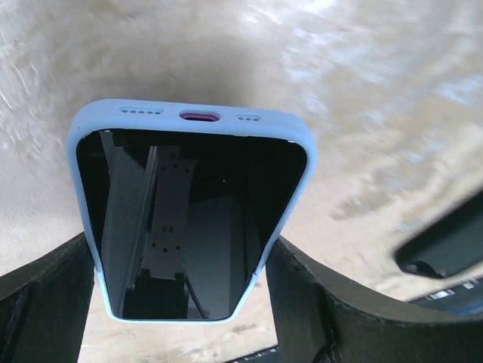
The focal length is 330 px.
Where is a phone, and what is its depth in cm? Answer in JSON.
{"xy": [190, 172], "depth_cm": 10.0}
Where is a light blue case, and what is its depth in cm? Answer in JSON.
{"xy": [108, 113], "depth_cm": 8.6}
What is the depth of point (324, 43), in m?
0.117
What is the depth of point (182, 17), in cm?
10.3
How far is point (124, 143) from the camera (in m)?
0.090
